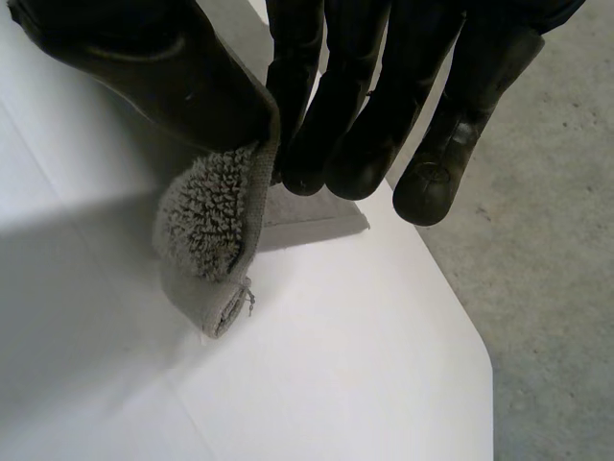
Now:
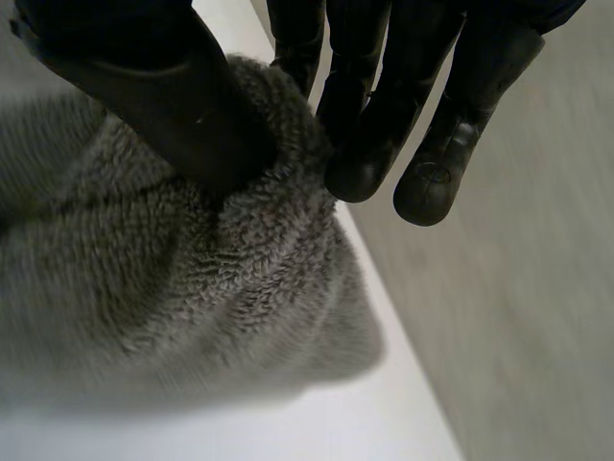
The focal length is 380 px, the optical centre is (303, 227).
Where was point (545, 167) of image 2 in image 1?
out of view
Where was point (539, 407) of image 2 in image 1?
[511, 222]
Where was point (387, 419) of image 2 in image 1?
[375, 241]
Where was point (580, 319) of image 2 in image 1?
[545, 135]
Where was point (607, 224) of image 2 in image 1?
[570, 35]
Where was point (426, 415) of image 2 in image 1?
[412, 245]
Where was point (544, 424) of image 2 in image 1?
[515, 235]
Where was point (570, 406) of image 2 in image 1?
[536, 216]
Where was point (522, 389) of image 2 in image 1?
[495, 210]
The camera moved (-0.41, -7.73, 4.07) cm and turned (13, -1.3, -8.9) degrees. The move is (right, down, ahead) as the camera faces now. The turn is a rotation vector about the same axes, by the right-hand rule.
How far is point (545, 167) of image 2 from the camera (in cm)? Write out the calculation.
In image 1: out of view, so can't triangulate
Estimated depth ~ 53.2 cm
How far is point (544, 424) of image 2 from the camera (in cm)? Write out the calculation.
In image 1: (515, 235)
Lens distortion: small
Corrected for the turn = (515, 235) rotated by (-13, 1.3, 8.9) degrees = (525, 359)
Parallax in y = 359 - 424 = -65 px
Pixels from centre = 359 - 227 = 132 px
Depth = (focal length * move down - pixels from centre * move ahead) / parallax = (380 * (-7.73) - 132 * 4.07) / (-65) = (-2937.4 - 537.24) / (-65) = -3474.64 / (-65) = 53.5 cm
